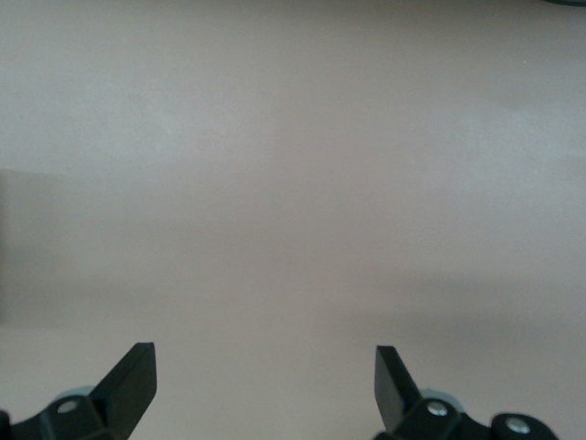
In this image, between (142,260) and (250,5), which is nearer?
(250,5)

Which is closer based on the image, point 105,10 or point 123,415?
point 123,415

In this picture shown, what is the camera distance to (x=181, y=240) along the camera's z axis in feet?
1.938

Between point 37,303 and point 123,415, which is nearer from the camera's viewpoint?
point 123,415

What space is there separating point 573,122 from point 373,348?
46.1 centimetres

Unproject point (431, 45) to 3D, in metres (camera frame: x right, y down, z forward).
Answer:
(0.207, -0.260, 0.553)

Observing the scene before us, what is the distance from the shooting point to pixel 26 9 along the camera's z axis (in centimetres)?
56.5

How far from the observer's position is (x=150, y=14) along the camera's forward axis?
0.561 m

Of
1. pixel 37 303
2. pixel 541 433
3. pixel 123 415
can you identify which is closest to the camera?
pixel 541 433

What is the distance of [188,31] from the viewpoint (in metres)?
0.561

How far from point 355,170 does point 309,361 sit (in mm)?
311

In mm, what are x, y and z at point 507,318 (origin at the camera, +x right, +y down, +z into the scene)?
(338, 156, 586)

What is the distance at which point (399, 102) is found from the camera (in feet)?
1.844

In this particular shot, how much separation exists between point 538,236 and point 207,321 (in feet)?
1.758

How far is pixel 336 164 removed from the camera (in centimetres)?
57.3

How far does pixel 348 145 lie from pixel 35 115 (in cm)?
49.0

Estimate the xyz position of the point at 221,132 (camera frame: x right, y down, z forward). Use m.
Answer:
(-0.109, -0.134, 0.574)

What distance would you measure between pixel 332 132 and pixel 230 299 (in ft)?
1.000

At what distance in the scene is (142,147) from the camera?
1.901 ft

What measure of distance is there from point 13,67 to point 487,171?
0.749 meters

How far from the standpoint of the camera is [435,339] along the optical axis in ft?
1.942

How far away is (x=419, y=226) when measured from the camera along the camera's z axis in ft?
1.896

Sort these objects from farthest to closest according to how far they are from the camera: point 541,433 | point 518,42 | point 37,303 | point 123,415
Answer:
point 37,303 → point 518,42 → point 123,415 → point 541,433
